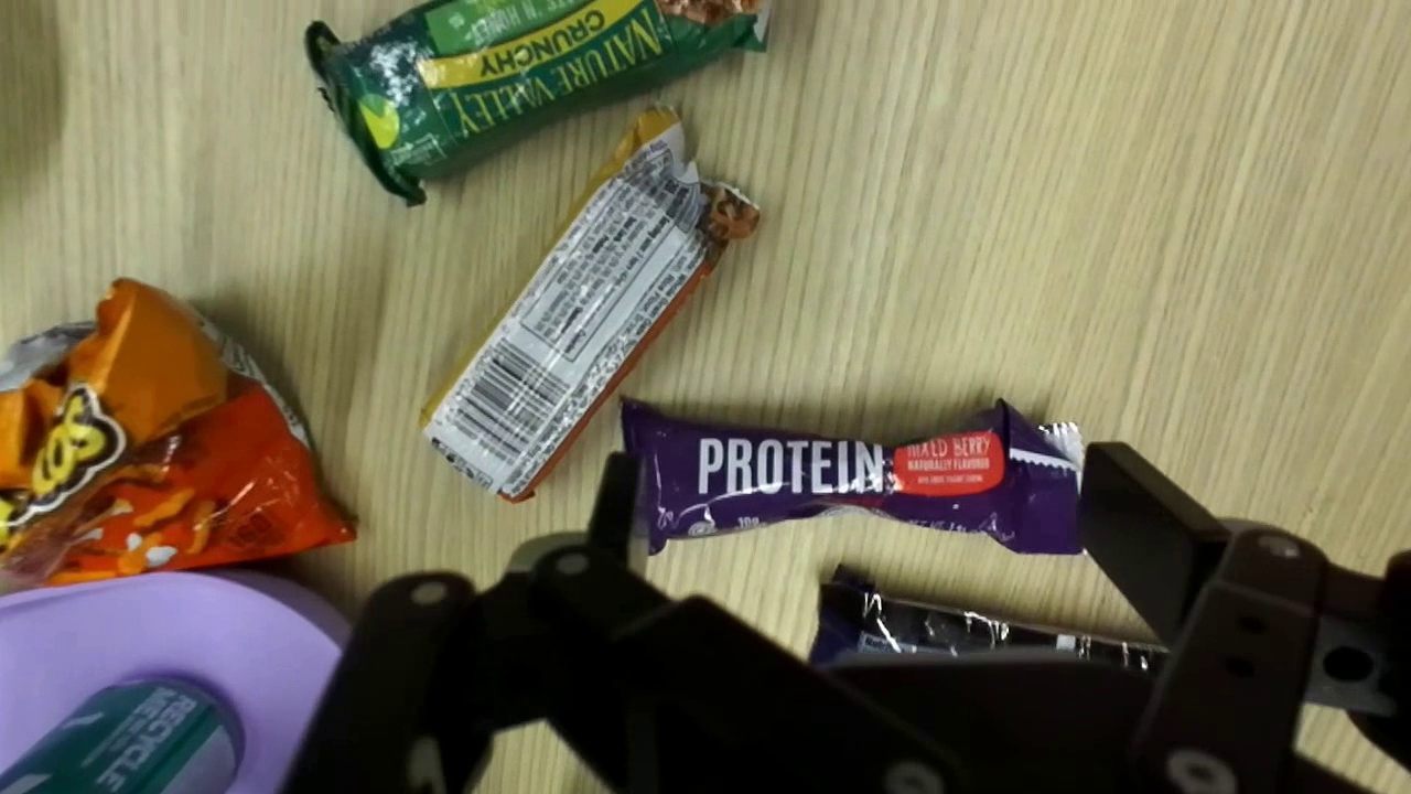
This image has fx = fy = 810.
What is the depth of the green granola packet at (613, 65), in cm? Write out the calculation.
Actual span ≈ 11.8 cm
Opposite edges: (340, 118), (765, 37)
Apparent span = √((765 - 340)² + (118 - 37)²) = 433 px
Depth = focal length · actual span / apparent span = 810 · 11.8 / 433 = 22.1 cm
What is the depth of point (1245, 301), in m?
0.26
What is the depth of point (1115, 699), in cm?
8.9
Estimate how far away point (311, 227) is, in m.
0.25
